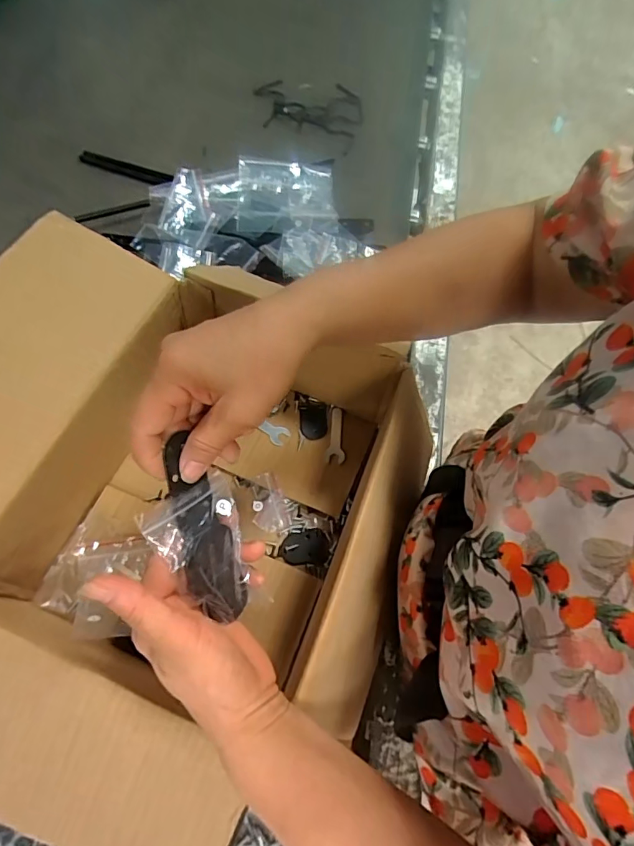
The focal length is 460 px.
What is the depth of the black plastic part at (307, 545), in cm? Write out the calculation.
Edge pixels: (278, 547), (330, 547)
Real size across the line of sight ~ 5.1 cm
Size in pixels = 330 - 278 = 52 px
Depth = focal length * real size / size in pixels = 460 * 5.1 / 52 = 45.1 cm
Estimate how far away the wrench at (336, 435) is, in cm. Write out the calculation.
Edge pixels: (335, 406), (329, 463)
Real size across the line of sight ~ 6.2 cm
Size in pixels = sqrt((335 - 329)**2 + (463 - 406)**2) = 57 px
Depth = focal length * real size / size in pixels = 460 * 6.2 / 57 = 50.0 cm
